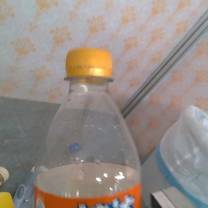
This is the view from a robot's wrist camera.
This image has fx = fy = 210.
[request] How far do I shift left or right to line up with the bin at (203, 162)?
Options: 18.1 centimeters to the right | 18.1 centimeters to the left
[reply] 18.1 centimeters to the right
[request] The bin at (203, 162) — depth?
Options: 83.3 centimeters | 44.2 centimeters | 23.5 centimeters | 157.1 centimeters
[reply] 44.2 centimeters
